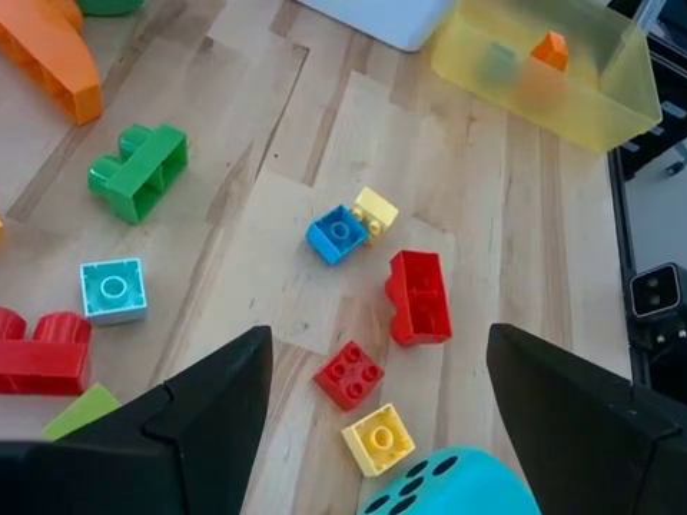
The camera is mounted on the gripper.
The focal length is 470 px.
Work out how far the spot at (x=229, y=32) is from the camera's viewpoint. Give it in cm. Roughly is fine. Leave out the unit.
42
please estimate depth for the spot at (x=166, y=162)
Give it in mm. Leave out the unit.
317
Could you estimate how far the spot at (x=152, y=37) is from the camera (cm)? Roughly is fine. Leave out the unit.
38
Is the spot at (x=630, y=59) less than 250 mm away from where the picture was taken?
no
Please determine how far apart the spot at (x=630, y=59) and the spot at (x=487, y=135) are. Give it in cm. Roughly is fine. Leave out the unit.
25
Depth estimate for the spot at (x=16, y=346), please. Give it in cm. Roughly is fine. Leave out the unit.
23
